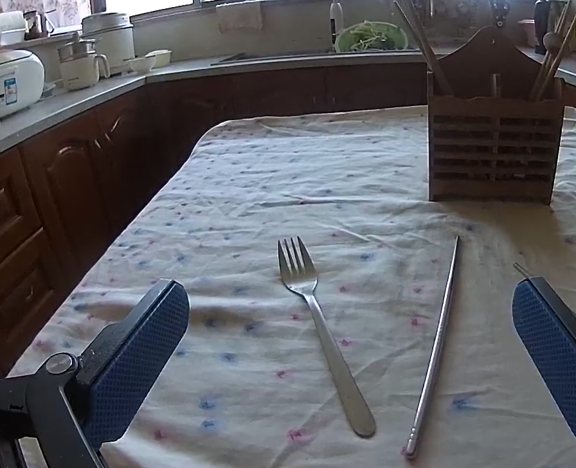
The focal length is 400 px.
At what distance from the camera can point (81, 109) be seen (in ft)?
3.507

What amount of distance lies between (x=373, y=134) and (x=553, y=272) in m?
0.408

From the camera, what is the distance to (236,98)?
140.0 cm

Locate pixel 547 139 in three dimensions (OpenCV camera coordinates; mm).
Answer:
(262, -88, 333)

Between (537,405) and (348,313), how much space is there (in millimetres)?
145

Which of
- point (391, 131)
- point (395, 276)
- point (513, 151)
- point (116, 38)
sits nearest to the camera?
point (395, 276)

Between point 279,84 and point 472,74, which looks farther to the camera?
point 279,84

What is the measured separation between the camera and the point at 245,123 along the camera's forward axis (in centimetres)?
69.9

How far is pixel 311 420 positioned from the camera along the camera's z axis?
20.5 centimetres

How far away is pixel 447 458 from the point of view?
0.169 metres

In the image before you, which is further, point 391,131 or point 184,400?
point 391,131

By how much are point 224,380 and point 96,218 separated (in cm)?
112.2

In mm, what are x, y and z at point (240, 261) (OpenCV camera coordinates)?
(-42, 25, 350)

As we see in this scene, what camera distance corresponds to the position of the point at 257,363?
247mm

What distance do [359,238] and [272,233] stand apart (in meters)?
0.084

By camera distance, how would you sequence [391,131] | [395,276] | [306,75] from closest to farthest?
[395,276] → [391,131] → [306,75]

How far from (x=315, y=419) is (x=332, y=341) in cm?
6.1

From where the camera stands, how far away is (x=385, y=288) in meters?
0.295

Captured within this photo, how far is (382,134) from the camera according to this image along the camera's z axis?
611 mm

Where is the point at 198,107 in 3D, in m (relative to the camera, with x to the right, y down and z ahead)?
(-0.352, -0.467, 1.437)

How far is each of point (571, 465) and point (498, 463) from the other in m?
0.041

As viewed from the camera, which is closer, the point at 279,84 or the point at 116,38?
the point at 279,84

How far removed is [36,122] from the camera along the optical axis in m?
0.893
